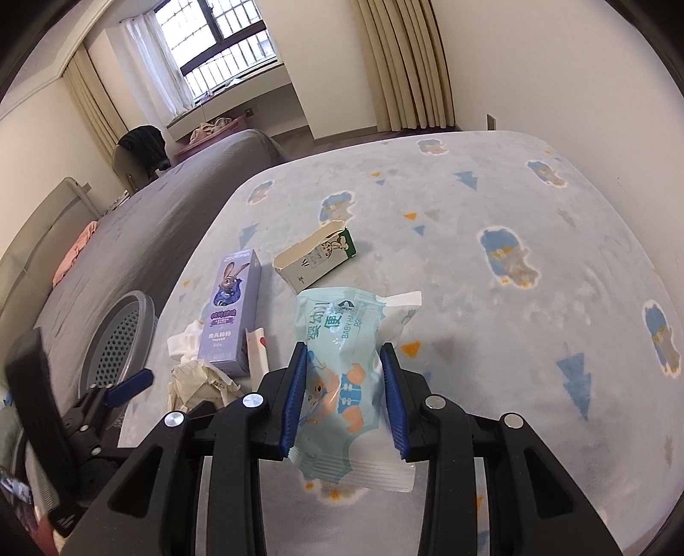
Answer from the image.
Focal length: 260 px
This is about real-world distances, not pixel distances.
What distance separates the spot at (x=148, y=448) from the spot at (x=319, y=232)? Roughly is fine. 254 mm
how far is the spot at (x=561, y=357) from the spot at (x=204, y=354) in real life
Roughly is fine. 313 mm
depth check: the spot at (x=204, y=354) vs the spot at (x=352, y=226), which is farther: The spot at (x=352, y=226)
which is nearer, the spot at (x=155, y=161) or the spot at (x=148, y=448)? The spot at (x=148, y=448)
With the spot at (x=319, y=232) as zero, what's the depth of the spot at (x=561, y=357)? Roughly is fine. -122 mm
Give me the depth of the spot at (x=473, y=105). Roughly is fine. 972 mm
